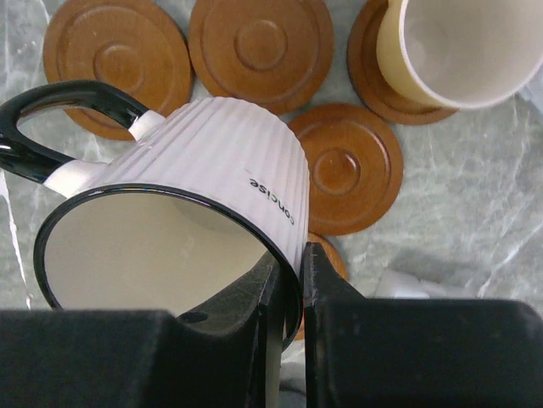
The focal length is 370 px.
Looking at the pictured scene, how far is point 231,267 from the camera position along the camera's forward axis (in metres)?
0.177

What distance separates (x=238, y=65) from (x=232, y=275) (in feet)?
0.581

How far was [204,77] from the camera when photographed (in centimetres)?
28.6

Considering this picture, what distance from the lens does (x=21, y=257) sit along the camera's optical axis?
347mm

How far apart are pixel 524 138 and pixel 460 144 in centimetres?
5.6

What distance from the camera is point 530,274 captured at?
316mm

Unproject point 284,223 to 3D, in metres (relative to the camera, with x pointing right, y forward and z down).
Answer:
(0.005, 0.119, 0.006)

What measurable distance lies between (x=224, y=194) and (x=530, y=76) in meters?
0.174

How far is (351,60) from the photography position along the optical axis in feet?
0.903

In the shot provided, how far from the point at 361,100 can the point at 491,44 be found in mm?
103

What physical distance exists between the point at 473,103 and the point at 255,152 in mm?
128

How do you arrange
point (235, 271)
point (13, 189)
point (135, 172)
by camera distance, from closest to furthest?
point (135, 172) < point (235, 271) < point (13, 189)

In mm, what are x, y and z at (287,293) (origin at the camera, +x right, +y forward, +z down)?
(4, 89, 22)

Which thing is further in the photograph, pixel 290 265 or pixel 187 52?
pixel 187 52

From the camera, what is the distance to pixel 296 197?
136 millimetres

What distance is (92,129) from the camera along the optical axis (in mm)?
303

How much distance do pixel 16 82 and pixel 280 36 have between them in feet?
0.691

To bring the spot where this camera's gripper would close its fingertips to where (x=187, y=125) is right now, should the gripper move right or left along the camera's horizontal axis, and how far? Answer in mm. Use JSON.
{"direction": "left", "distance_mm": 40}

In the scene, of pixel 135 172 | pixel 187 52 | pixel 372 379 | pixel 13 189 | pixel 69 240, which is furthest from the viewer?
pixel 13 189

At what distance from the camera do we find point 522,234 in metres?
0.307

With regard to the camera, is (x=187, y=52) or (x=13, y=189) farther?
(x=13, y=189)

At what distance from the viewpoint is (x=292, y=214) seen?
0.125 metres

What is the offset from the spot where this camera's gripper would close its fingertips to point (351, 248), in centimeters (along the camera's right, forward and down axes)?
(6.1, 17.3, 2.2)

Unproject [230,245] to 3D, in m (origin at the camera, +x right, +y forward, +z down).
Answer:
(-0.019, 0.181, 0.020)

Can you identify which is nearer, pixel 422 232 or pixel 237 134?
pixel 237 134

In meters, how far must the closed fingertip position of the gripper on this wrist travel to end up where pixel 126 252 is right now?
0.070

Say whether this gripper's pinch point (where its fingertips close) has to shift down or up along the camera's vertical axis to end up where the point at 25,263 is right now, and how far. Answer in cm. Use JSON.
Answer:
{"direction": "down", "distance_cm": 3.5}
